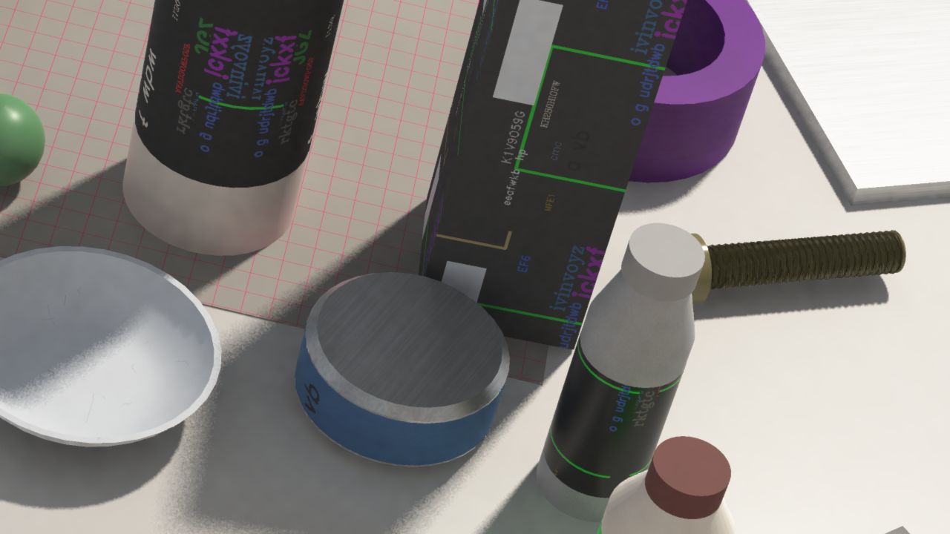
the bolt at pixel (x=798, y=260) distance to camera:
140cm.
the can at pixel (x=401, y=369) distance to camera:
128cm.
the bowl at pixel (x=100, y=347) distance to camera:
130cm.
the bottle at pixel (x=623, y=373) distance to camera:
124cm.
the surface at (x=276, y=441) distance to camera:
129cm.
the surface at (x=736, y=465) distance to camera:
133cm.
